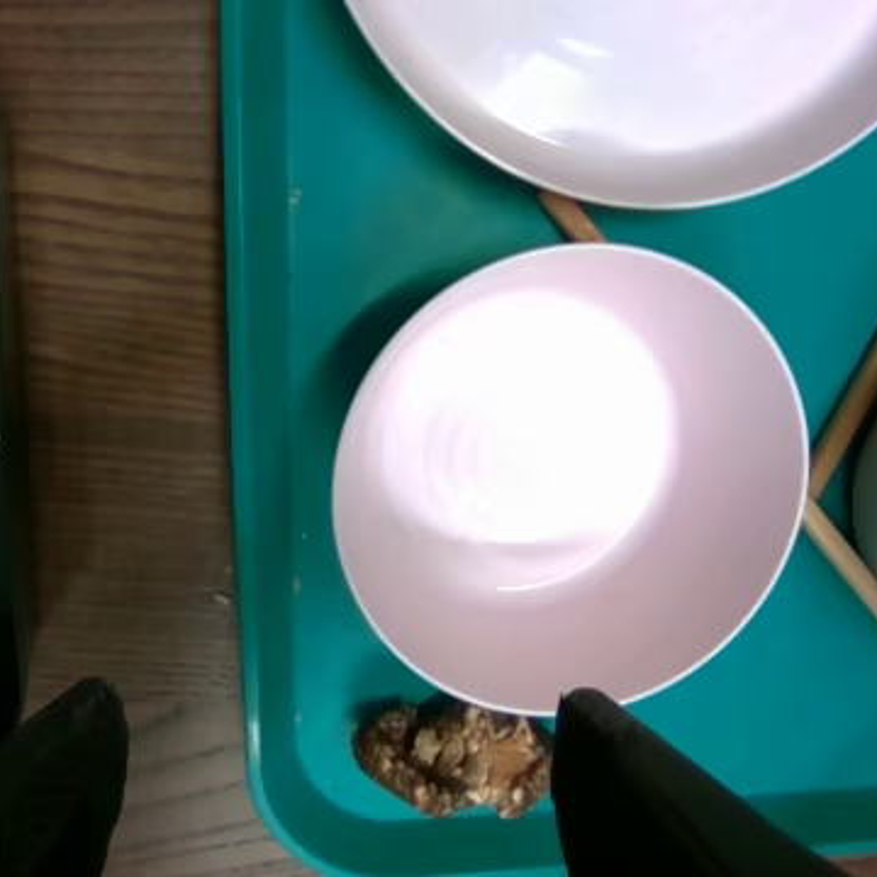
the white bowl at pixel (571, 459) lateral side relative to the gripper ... right
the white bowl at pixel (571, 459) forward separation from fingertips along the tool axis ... 0.13 m
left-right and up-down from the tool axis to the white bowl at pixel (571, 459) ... right: 0.07 m, then down: 0.03 m
